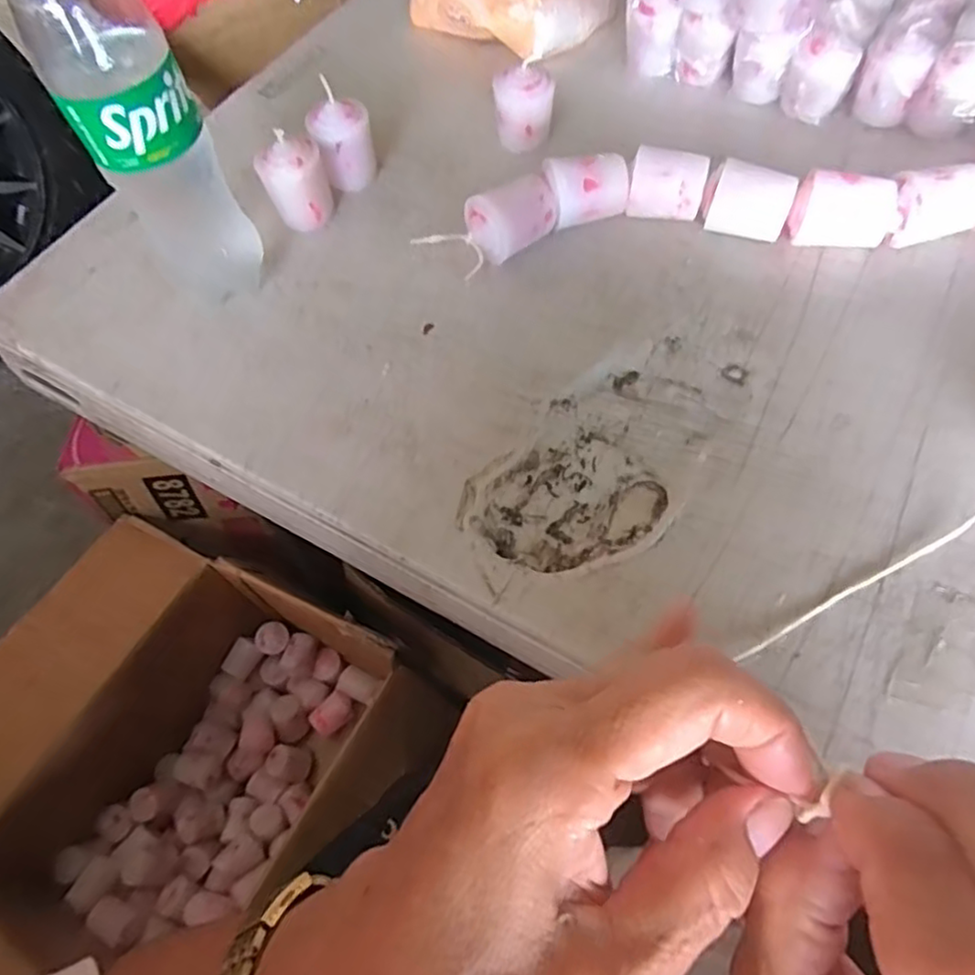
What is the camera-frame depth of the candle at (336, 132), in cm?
41.8
